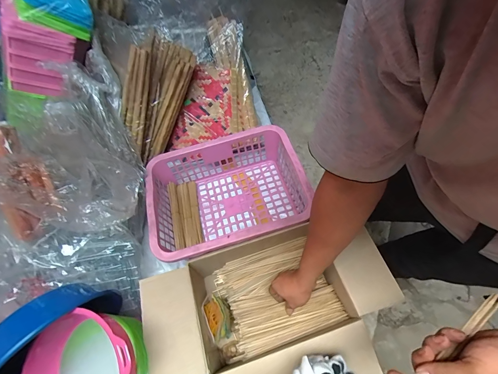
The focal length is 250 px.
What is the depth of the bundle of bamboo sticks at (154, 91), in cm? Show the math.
Opposite edges: (181, 46), (143, 162)
Real size: about 34.0 cm
Apparent size = sqrt((181 - 143)^2 + (162 - 46)^2) = 122 px
Depth = focal length * real size / apparent size = 250 * 34.0 / 122 = 69.7 cm
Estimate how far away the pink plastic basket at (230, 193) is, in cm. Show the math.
Opposite edges: (147, 217), (305, 173)
Real size: about 46.3 cm
Apparent size = sqrt((305 - 147)^2 + (217 - 173)^2) = 164 px
Depth = focal length * real size / apparent size = 250 * 46.3 / 164 = 70.6 cm
